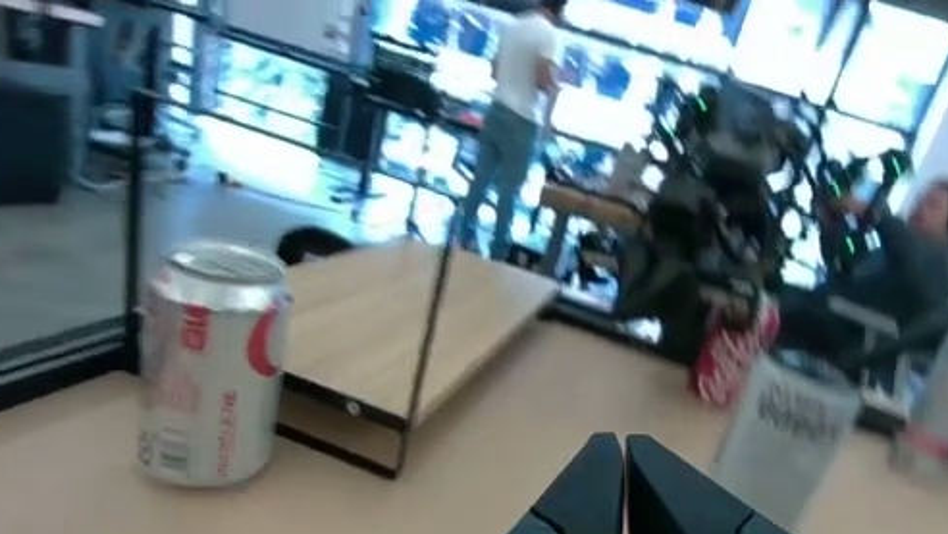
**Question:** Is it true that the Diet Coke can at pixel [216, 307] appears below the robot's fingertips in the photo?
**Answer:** no

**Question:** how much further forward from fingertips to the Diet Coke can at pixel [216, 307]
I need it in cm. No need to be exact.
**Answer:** approx. 18 cm

